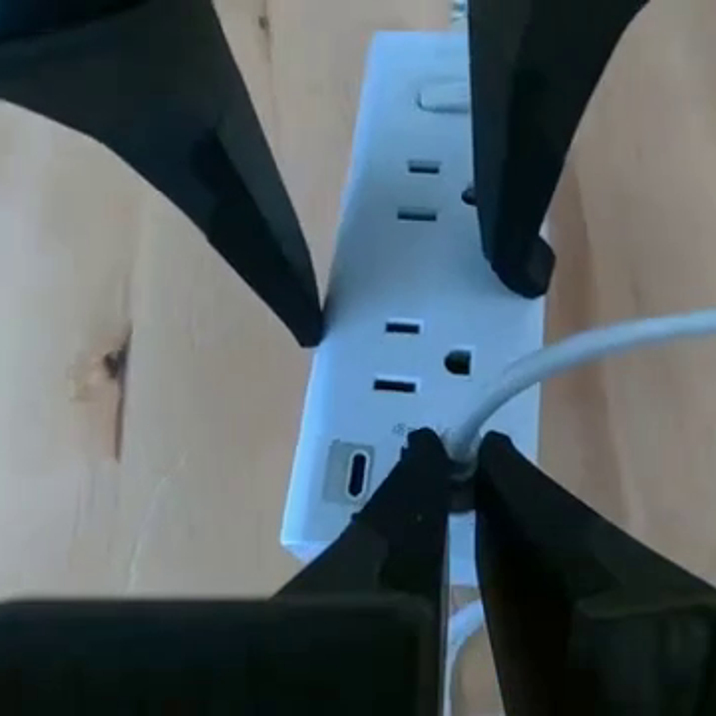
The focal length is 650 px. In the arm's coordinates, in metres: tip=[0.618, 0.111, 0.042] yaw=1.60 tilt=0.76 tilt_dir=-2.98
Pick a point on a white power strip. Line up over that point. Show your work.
White power strip: pixel (432, 327)
Spot straight below the gripper: (470, 506)
Offset right in the picture ≈ -0.004 m
Offset up in the picture ≈ 0.026 m
Picture right, in the arm's axes = (cos(yaw), sin(yaw)) = (cos(1.60), sin(1.60)) = (-0.029, 1.000)
Picture up, in the arm's axes = (-sin(yaw), cos(yaw)) = (-1.000, -0.029)
Move = offset right × picture right + offset up × picture up = -0.004 × (-0.029, 1.000) + 0.026 × (-1.000, -0.029) = (-0.026, -0.005) m
Goal = tip + move = (0.618, 0.111) + (-0.026, -0.005) = (0.592, 0.106) m
Distance to move = √((-0.026)² + (-0.005)²) = 0.026 m
Lined up before moving (within 0.02 m)? 0.026 ≥ 0.02, so no
